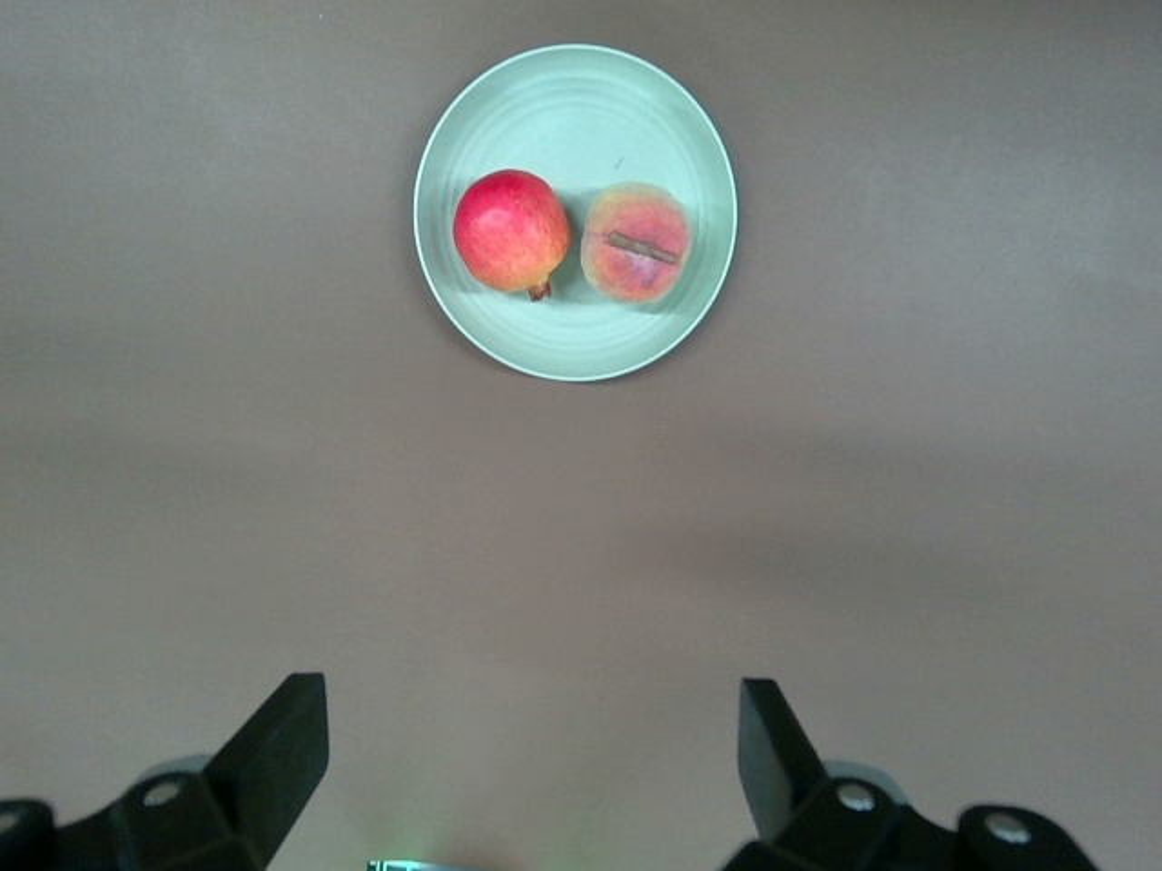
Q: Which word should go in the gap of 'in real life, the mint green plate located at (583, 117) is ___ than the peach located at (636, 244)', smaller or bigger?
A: bigger
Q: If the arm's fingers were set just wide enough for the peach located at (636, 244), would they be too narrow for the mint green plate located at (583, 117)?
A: yes
